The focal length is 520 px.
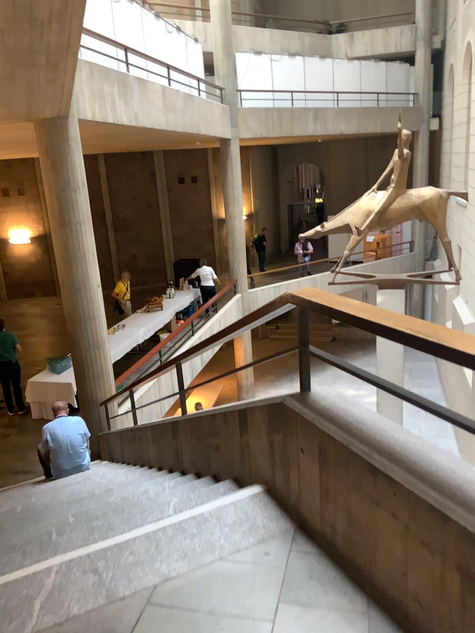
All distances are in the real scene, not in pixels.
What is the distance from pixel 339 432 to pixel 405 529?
394 millimetres

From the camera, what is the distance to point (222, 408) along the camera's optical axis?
281 cm

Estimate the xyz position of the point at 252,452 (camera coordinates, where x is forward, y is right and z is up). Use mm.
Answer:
(2547, 77, -694)

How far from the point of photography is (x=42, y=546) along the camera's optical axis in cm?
253

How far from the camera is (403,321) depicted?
5.26 feet

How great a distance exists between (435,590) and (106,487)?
2.86 metres

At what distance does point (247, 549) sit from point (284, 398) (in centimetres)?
62

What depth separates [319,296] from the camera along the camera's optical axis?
6.37 ft

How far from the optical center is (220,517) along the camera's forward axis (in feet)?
7.41

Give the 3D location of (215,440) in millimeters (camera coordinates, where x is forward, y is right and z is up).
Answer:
(3045, -123, -758)

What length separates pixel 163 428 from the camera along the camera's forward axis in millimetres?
3920

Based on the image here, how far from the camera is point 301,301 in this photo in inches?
78.5

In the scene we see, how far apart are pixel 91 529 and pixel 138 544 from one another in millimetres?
593

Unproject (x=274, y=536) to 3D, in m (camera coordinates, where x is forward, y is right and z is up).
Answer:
(2.11, 0.15, -0.91)

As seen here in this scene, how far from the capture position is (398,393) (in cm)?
167

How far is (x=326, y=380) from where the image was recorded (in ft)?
7.46

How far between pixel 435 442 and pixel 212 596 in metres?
0.94

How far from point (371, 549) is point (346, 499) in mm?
172
